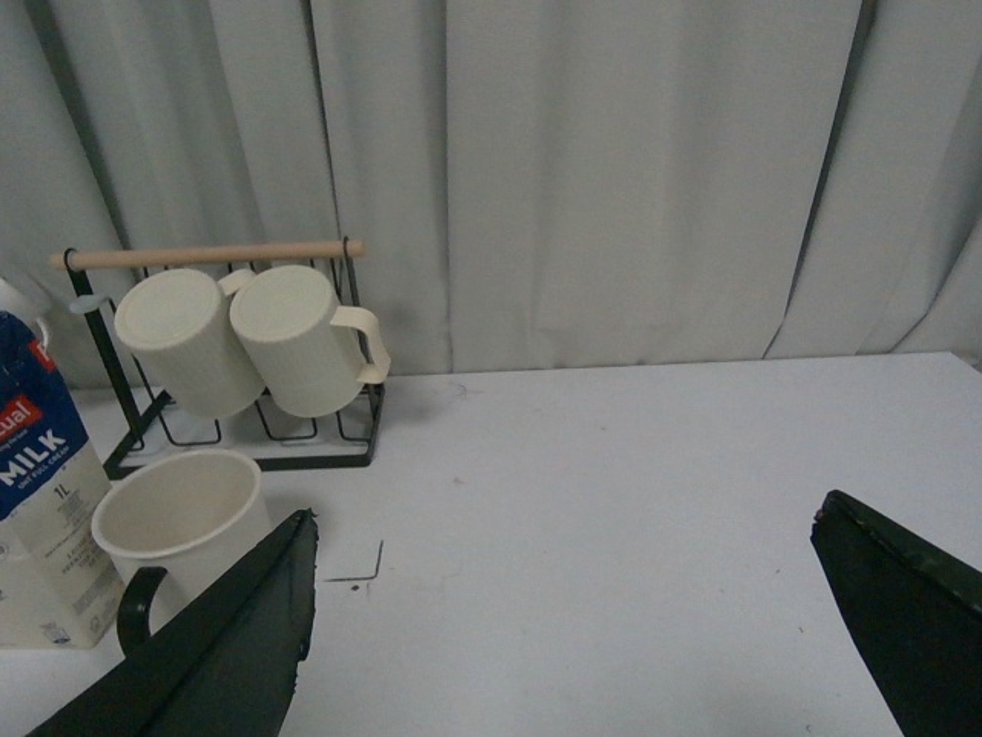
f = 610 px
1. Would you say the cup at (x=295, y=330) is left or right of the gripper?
Left
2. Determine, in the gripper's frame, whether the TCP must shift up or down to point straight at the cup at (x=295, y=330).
Down
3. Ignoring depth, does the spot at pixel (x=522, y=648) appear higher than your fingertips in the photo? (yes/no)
No
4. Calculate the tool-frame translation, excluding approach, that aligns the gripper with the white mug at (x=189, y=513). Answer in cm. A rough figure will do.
Left 22 cm, down 22 cm
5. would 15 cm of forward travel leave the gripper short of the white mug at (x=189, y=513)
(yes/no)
Yes
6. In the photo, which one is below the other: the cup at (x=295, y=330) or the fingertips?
The fingertips
